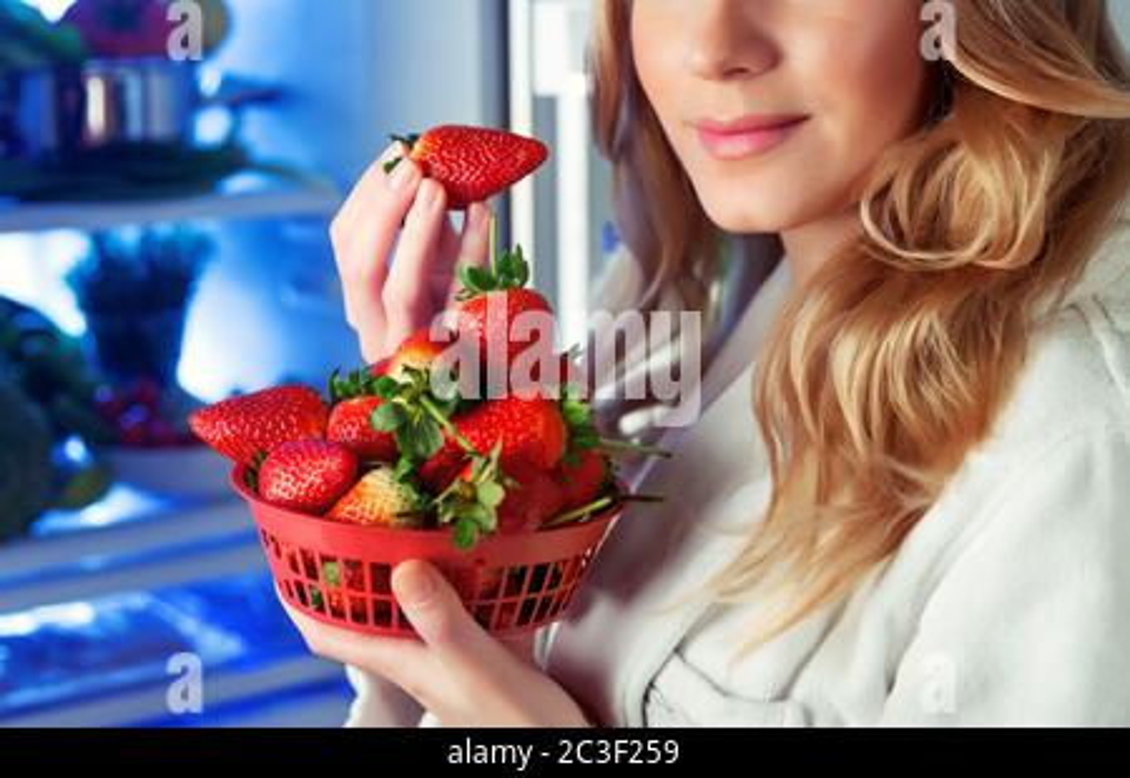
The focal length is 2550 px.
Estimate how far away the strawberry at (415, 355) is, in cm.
85.6
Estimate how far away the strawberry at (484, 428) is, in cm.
83.6
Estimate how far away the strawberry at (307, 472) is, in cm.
84.0
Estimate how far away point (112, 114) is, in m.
1.417
